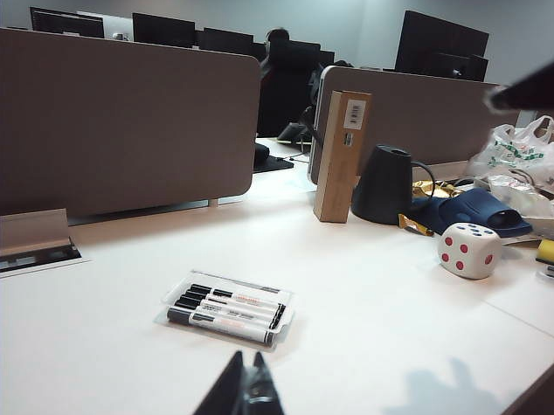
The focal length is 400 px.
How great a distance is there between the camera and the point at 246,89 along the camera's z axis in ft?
2.903

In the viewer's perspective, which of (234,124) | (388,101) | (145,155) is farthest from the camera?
(388,101)

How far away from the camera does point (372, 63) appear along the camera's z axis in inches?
229.11

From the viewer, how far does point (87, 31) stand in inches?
145.88

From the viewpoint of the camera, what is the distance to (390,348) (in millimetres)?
521

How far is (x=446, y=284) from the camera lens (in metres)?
0.699

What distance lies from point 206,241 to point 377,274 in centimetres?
32.6

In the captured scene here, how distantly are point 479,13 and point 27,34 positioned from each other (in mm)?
5208

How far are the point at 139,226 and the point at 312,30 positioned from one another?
17.719 feet

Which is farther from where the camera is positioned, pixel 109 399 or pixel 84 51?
pixel 84 51

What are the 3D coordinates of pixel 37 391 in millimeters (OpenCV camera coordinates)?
(-241, 186, 403)

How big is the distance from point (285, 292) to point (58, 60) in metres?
0.518

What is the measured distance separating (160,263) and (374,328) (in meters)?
0.360

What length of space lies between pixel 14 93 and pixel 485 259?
83.8 cm

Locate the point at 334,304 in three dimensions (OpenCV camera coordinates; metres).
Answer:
(0.088, 0.149, 0.605)

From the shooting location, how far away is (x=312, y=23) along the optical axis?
549.3 cm

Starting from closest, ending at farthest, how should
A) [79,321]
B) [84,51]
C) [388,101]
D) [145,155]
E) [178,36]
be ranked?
[79,321] < [84,51] < [145,155] < [388,101] < [178,36]

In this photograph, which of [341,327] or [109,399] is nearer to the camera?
[109,399]

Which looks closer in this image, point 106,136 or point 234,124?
point 106,136

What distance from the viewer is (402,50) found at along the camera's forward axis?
1393mm

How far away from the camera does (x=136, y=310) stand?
545 mm

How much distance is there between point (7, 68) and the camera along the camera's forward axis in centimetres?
61.4

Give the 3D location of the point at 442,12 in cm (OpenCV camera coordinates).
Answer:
(206.8, -243.5, 494.8)
